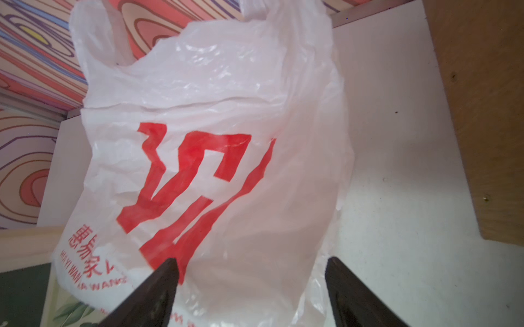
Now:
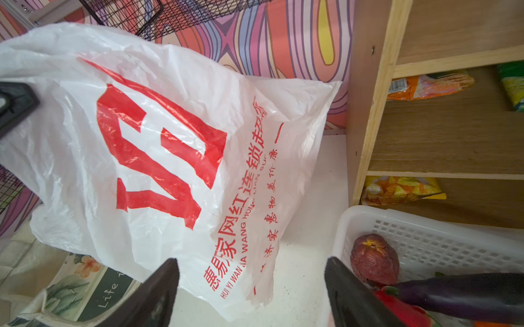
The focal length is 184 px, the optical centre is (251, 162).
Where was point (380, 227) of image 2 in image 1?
out of view
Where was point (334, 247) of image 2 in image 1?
out of view
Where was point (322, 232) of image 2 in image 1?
[408, 292]
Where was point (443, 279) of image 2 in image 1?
out of view
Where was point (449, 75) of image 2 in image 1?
out of view
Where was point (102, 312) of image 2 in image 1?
out of view
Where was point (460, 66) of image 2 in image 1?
out of view
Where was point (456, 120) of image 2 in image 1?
out of view
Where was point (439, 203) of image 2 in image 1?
out of view
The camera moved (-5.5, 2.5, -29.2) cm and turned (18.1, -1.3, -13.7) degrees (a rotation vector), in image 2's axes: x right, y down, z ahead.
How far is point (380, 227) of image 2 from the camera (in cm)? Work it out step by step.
In image 1: out of view, so can't triangulate
Estimated depth ≈ 29.1 cm
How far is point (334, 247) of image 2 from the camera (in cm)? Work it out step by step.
In image 1: out of view, so can't triangulate
Estimated depth ≈ 28.6 cm
